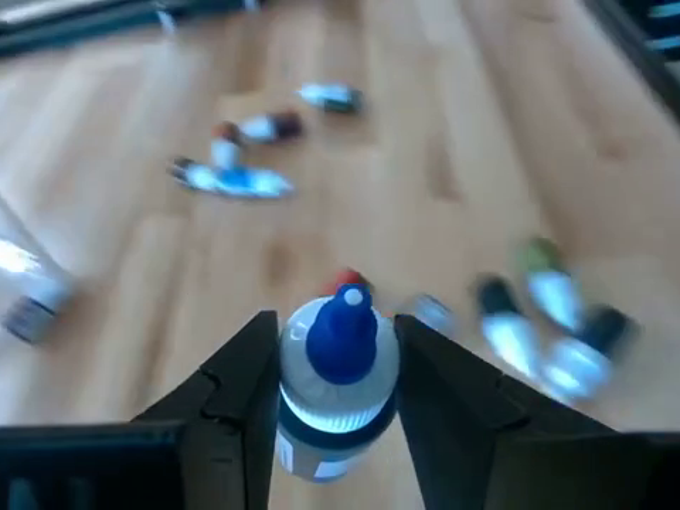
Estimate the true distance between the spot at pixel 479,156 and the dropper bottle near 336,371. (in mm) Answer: ~265 millimetres.
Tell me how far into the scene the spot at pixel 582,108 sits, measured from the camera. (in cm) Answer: ~33.2 centimetres.
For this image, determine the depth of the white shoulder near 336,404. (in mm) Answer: ~86 millimetres.
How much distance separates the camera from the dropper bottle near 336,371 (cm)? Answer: ~8.6 centimetres.
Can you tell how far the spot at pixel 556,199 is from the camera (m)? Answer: ~0.284 metres.
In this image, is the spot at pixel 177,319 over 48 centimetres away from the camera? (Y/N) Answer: N.
